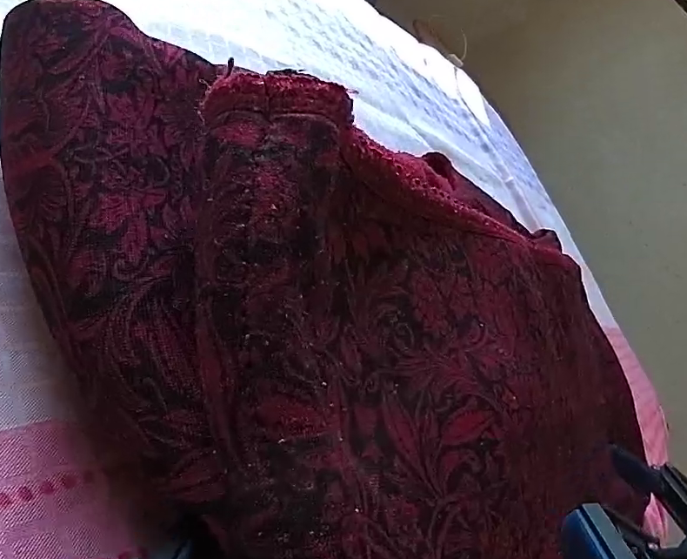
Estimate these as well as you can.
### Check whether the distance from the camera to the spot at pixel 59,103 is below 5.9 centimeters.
nope

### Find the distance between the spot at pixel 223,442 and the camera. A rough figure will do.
Maybe 10 centimeters.

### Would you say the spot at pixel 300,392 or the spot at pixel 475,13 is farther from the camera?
It's the spot at pixel 475,13.

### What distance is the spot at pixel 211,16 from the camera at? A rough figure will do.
29 centimeters, roughly.

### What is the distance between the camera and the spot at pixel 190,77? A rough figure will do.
15 centimeters.

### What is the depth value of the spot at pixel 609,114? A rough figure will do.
About 178 centimeters.

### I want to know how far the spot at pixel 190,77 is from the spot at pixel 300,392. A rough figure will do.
Roughly 10 centimeters.

